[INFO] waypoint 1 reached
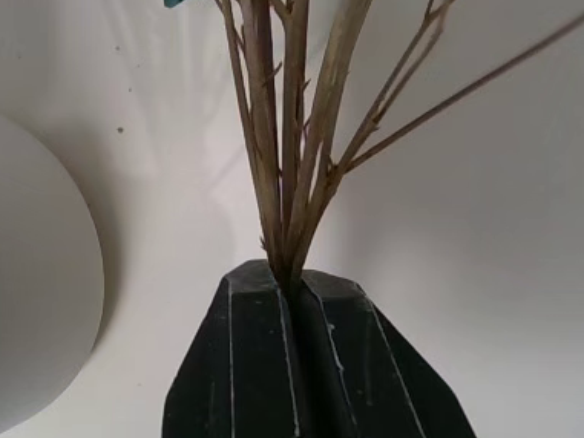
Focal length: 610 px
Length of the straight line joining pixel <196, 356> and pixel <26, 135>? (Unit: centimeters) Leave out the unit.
10.7

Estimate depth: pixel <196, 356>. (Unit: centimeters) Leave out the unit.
6.9

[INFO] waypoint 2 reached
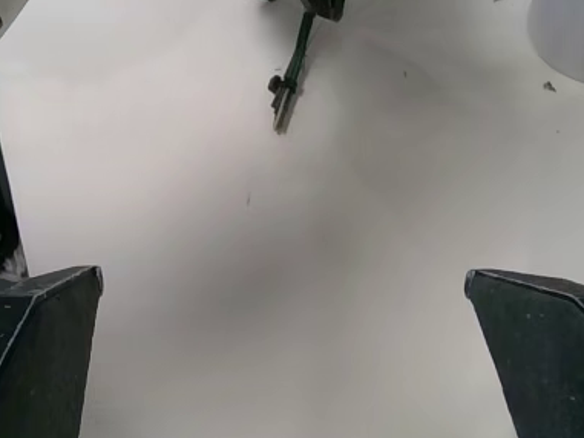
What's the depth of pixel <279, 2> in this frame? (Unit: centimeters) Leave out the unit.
32.5

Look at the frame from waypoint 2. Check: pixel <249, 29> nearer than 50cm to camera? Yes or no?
Yes.

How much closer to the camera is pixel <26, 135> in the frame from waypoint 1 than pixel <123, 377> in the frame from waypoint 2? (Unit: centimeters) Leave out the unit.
8.9

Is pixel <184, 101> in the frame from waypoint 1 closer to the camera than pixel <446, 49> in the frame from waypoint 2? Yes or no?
Yes.

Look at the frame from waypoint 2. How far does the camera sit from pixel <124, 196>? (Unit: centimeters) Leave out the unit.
28.0

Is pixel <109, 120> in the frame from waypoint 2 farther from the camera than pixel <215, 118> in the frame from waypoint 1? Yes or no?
Yes.

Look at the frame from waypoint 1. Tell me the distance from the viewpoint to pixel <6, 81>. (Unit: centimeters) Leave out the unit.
15.2

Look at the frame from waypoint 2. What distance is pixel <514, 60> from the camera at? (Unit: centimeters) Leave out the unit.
30.0

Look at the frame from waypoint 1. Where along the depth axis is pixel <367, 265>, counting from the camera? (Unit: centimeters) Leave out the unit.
13.1

